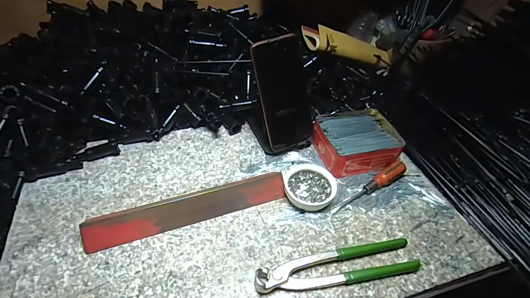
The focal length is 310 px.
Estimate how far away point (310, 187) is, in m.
0.431
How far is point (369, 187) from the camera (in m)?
0.440
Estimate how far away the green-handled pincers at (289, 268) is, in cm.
36.2
